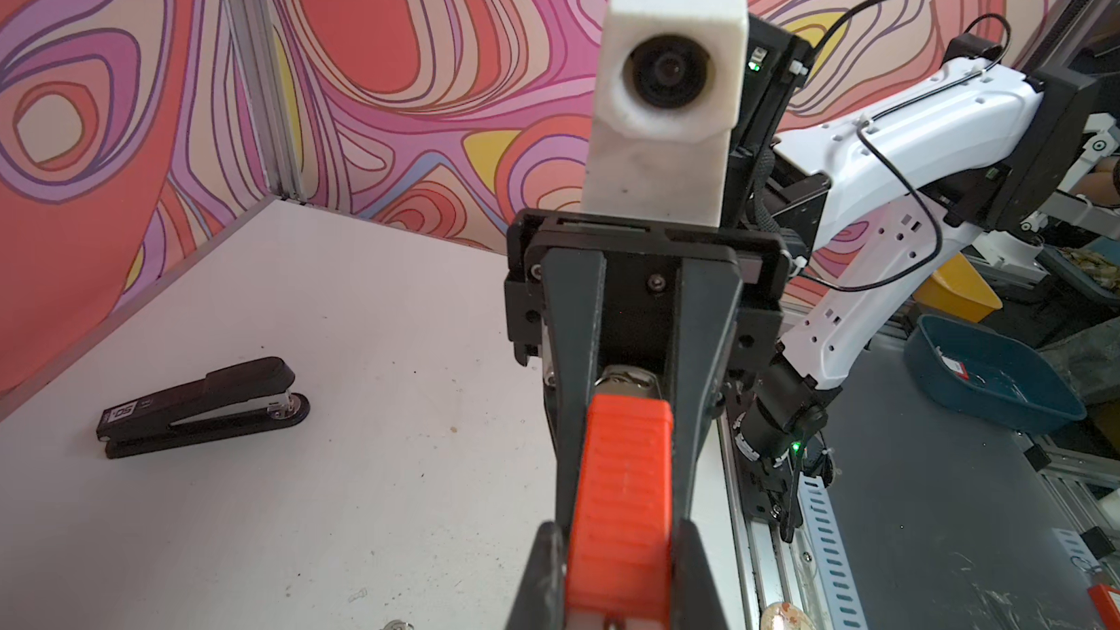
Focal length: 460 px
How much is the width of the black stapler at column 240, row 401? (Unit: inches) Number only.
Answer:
2.4
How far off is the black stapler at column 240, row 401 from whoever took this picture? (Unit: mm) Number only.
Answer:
433
